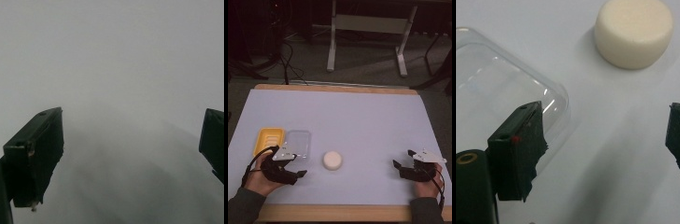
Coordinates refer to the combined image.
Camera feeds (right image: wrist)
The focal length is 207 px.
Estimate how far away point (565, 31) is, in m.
0.206
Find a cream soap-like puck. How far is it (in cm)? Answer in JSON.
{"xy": [634, 29], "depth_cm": 16.3}
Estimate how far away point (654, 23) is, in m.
0.166
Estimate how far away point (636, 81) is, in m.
0.182
